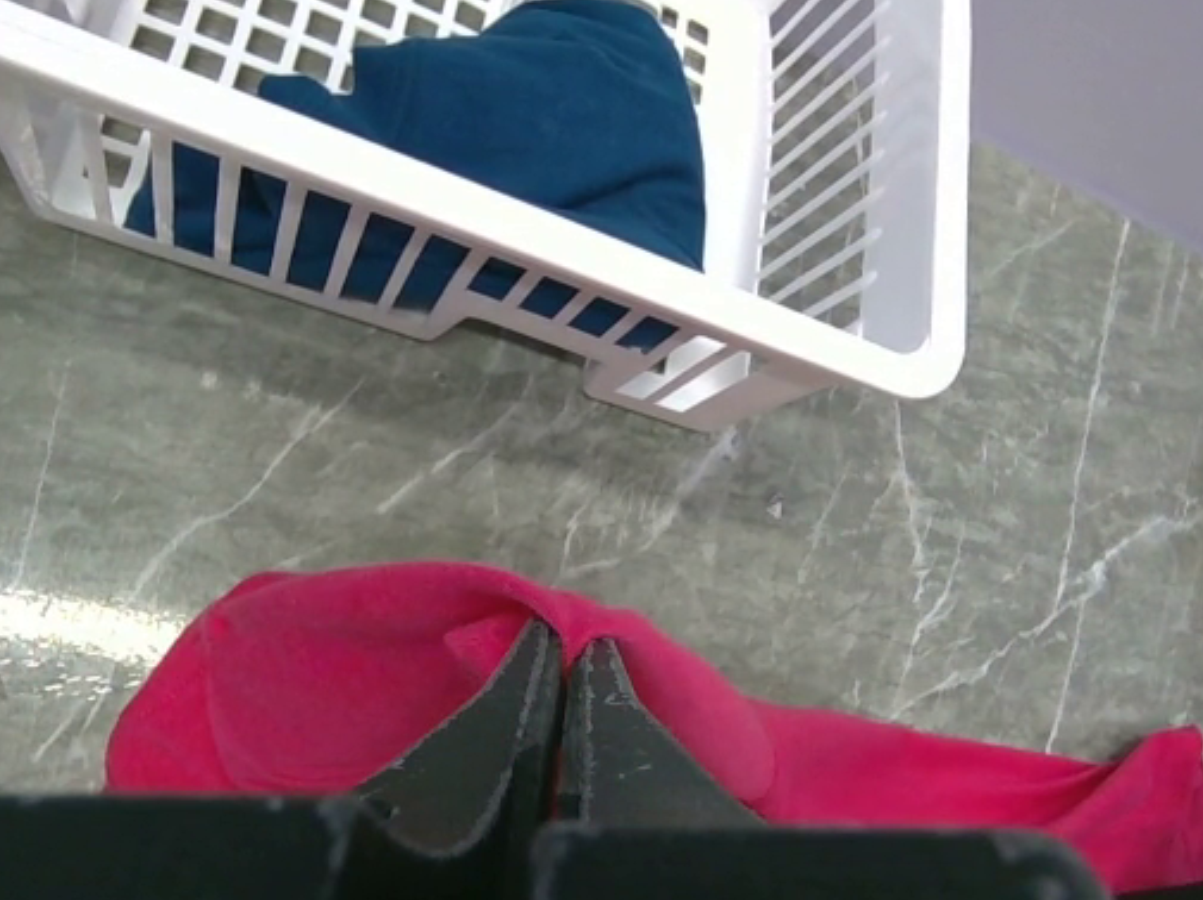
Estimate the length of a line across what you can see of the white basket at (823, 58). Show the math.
Physical size ≈ 34.3 cm
Opposite edges: (22, 190), (965, 190)
Size in pixels = 965 - 22 = 943 px
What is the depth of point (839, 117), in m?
0.42
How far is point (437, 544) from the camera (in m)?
0.39
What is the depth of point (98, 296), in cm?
35.7
